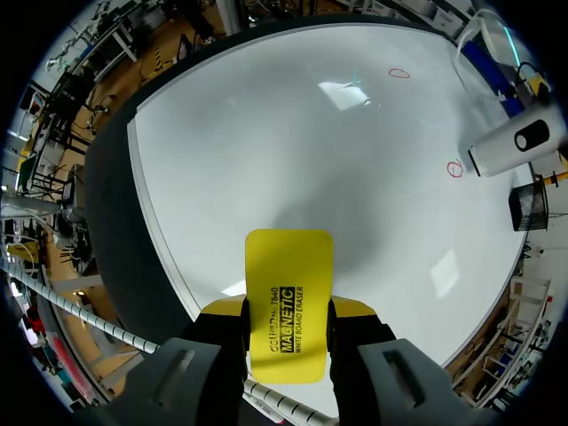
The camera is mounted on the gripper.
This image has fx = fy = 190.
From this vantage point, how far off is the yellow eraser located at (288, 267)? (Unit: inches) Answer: 3.6 inches.
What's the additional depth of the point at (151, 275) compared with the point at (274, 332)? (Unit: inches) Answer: 2.9 inches.
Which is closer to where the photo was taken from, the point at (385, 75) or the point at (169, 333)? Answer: The point at (169, 333).
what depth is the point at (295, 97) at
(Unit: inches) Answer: 6.8 inches.
